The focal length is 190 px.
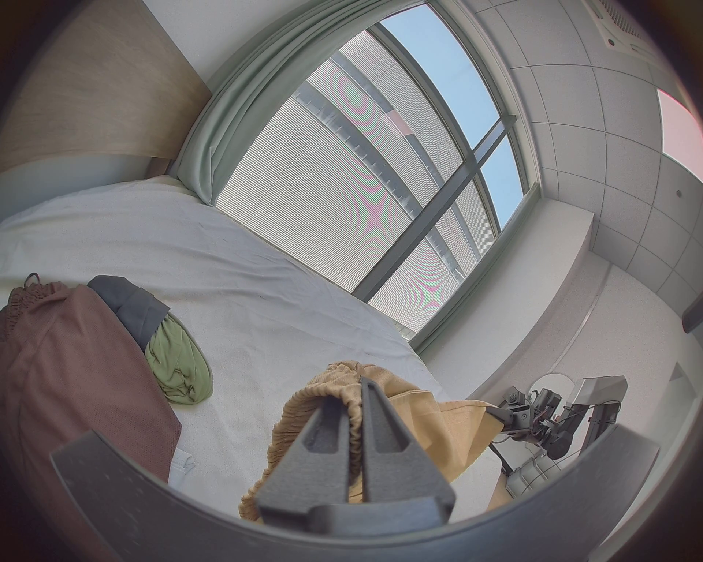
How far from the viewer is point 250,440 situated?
22.2cm

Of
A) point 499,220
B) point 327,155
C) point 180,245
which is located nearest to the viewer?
point 180,245

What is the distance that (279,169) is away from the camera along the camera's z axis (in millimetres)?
980

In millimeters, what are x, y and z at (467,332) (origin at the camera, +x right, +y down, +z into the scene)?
(1283, 560, 1872)

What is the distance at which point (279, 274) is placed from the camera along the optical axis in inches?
32.76

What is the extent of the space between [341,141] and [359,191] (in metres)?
0.363

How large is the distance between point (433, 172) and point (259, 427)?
186.1 cm

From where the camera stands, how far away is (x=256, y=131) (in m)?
0.741

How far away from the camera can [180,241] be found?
447 mm

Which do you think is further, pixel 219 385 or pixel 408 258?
pixel 408 258

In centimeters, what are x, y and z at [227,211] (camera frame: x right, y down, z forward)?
(-73.2, -41.5, 95.9)

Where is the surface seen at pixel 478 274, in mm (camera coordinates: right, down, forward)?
(1421, -74, 1884)

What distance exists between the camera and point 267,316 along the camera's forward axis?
524 millimetres

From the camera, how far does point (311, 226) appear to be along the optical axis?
4.079ft

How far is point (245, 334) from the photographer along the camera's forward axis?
407mm

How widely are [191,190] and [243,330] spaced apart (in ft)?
2.774

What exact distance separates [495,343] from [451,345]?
1.580 ft

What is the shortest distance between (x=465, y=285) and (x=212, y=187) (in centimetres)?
236.7

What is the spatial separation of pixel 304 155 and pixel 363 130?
435 mm

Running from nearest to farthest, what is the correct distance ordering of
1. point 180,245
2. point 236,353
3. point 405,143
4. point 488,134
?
point 236,353
point 180,245
point 405,143
point 488,134

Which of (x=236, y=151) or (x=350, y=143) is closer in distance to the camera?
(x=236, y=151)

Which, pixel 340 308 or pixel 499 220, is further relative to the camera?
pixel 499 220

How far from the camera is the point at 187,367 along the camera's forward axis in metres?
0.216
